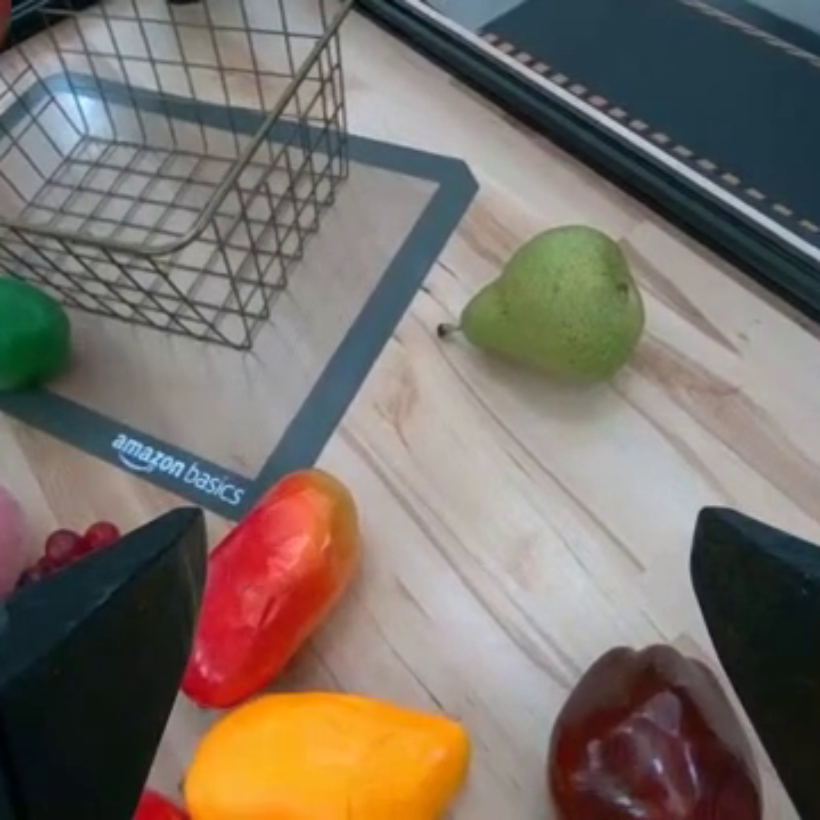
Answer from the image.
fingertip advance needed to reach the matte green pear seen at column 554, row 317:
266 millimetres.
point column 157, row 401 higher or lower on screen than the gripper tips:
Higher.
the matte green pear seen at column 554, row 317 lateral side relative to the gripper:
Right.
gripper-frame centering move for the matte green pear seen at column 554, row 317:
73 millimetres to the right, 29 millimetres down.
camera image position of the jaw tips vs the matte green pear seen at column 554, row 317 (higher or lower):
Lower.
